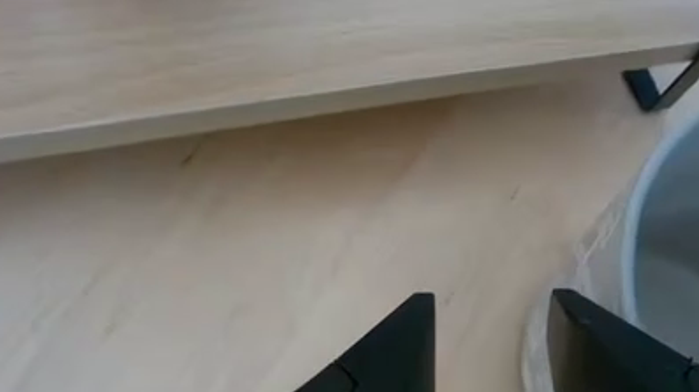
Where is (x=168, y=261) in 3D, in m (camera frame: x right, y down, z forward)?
(-0.056, 0.021, 0.187)

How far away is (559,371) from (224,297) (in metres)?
0.12

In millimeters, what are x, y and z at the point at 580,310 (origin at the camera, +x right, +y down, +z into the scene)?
(39, 19, 90)

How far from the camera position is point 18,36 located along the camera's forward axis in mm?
168

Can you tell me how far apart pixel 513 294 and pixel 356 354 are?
0.12m

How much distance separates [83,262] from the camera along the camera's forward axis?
18.5 centimetres

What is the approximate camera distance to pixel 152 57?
168 mm

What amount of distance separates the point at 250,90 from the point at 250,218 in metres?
0.05

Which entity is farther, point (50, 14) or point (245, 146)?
point (245, 146)

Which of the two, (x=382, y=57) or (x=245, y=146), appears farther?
(x=245, y=146)

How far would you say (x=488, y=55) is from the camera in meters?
0.17

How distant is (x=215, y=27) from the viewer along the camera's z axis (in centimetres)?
17.3

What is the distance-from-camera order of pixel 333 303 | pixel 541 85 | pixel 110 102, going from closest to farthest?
pixel 110 102
pixel 333 303
pixel 541 85

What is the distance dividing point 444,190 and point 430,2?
0.06 m

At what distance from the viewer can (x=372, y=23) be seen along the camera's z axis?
177mm

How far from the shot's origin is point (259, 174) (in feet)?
0.66

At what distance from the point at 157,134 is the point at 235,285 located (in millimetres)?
51

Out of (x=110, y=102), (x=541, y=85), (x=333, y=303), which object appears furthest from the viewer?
(x=541, y=85)

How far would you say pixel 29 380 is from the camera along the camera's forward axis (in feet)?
0.56

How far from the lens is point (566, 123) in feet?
0.71

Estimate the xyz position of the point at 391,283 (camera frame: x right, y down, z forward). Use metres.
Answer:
(0.014, 0.029, 0.187)

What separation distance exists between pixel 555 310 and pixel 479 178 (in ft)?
0.38
